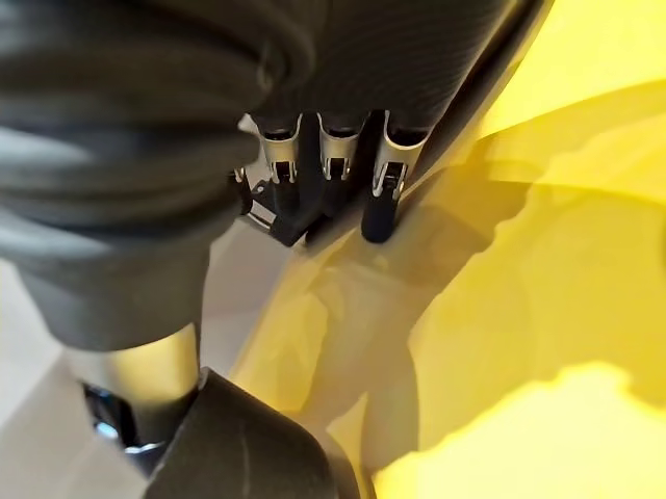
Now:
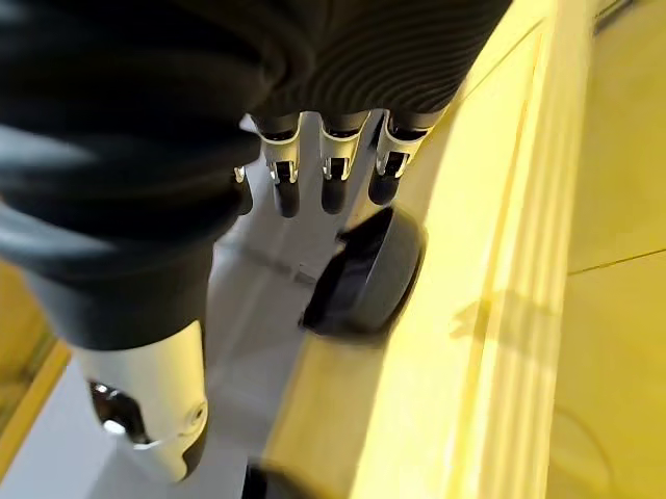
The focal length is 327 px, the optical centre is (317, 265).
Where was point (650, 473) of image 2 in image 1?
out of view
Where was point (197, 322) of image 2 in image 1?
on the gripper
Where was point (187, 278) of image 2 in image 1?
on the gripper
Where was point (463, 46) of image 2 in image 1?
on the gripper
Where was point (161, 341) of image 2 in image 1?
on the gripper
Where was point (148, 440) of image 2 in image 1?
on the gripper
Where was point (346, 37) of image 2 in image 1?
on the gripper
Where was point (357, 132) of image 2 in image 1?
on the gripper
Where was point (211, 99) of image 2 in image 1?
on the gripper
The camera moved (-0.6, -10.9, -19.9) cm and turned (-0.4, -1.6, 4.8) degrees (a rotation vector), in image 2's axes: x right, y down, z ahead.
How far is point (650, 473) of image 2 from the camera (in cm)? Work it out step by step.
Match in image 1: out of view, so can't triangulate
Estimated depth ≈ 38.2 cm
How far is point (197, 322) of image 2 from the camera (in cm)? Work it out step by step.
Match in image 1: it moves with the camera, so can't triangulate
Estimated depth ≈ 7.7 cm
